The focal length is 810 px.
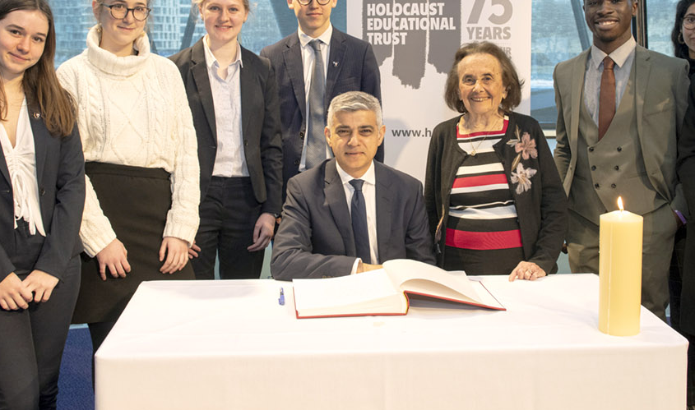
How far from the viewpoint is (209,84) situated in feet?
8.76

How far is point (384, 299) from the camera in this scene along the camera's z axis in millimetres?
1594

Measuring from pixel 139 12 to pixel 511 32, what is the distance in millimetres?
1849

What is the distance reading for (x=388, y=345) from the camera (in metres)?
1.40

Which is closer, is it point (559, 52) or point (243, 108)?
point (243, 108)

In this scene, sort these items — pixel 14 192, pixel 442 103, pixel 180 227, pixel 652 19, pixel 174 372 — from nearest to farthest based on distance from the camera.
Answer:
1. pixel 174 372
2. pixel 14 192
3. pixel 180 227
4. pixel 442 103
5. pixel 652 19

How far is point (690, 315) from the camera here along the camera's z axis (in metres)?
2.42

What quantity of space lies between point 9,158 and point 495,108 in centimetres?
136

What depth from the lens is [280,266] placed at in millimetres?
2104

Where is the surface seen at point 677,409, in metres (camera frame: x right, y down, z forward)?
(0.59, 0.36, 1.44)

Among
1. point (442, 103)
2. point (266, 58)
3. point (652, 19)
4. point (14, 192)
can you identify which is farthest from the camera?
point (652, 19)

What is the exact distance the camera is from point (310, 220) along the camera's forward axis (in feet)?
7.35

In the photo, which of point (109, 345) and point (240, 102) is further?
point (240, 102)

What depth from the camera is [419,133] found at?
12.0 ft

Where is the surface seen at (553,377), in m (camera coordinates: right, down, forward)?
(0.36, 0.30, 1.40)

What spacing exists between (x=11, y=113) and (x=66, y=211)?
0.89ft

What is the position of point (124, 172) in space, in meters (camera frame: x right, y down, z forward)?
(-0.63, -0.09, 2.31)

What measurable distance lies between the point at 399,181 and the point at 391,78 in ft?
4.75

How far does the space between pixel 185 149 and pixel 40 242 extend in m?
0.53

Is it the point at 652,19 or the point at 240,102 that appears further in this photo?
the point at 652,19

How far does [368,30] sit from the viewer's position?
143 inches

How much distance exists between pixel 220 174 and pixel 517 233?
0.98 m

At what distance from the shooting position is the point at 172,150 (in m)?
2.35
